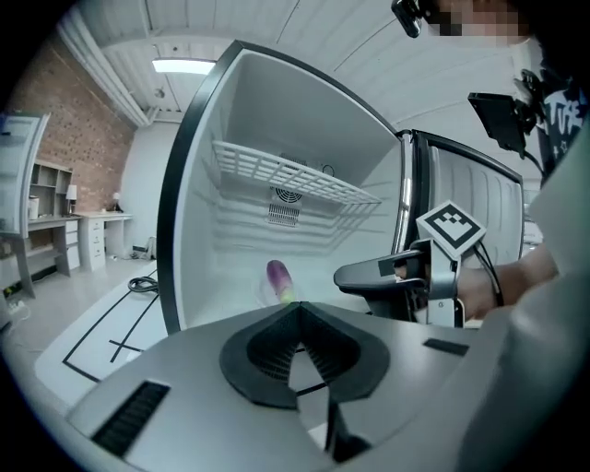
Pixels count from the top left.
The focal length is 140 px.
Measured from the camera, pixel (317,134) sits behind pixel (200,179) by 14.2 cm.
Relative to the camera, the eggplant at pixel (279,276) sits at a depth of 28.1 cm.
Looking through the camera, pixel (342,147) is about 32.8 cm away.
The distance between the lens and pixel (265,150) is 32.7 cm.
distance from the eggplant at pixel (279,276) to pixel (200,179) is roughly 22.2 cm
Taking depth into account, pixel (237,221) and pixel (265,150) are 19.9 cm apart.
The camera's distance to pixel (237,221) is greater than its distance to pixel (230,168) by 9.4 cm.
